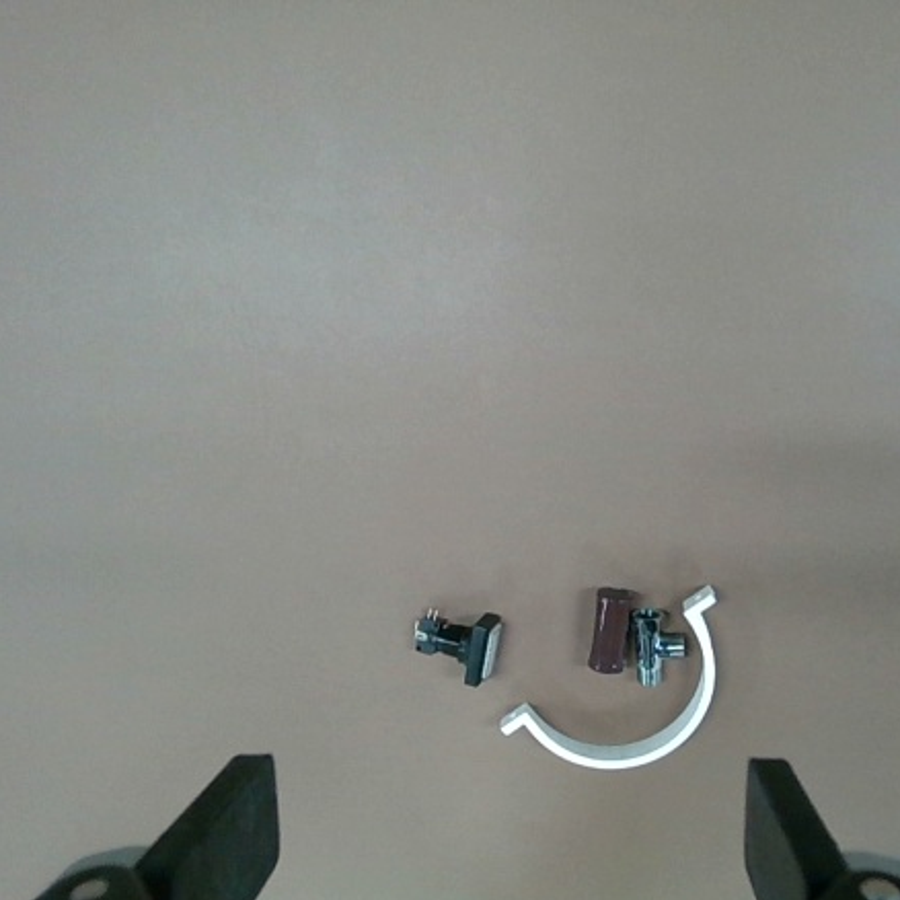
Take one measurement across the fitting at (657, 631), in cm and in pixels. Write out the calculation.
True size ≈ 4.8 cm
Edge pixels: (655, 609), (663, 670)
Apparent size = √((663 − 655)² + (670 − 609)²) = 62 px
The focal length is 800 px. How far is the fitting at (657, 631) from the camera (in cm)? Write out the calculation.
Depth = focal length × true size / apparent size = 800 × 4.8 / 62 = 61.9 cm
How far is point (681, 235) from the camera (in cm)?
57.0
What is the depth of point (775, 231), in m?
0.57
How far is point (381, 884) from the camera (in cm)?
68.9
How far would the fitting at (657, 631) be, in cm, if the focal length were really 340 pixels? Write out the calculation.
Depth = focal length × true size / apparent size = 340 × 4.8 / 62 = 26.3 cm
